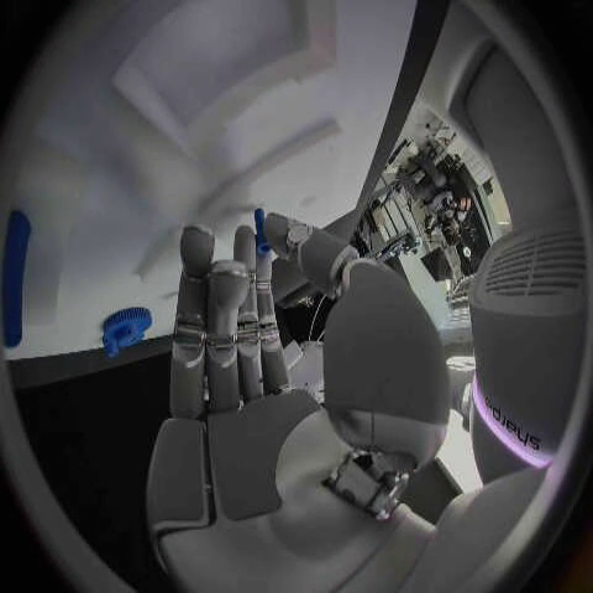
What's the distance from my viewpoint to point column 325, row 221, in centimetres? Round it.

22

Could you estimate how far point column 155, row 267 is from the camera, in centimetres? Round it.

11

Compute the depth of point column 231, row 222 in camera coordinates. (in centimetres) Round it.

12

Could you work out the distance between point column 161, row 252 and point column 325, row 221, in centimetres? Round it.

20

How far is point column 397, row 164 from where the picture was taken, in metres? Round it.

1.60

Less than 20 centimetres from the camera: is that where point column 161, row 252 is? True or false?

true

